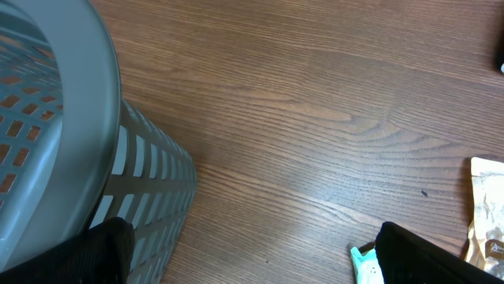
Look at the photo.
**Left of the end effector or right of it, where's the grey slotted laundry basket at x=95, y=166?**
Left.

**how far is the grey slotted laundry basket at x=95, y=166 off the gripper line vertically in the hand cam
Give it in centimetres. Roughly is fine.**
Around 3 cm up, I think.

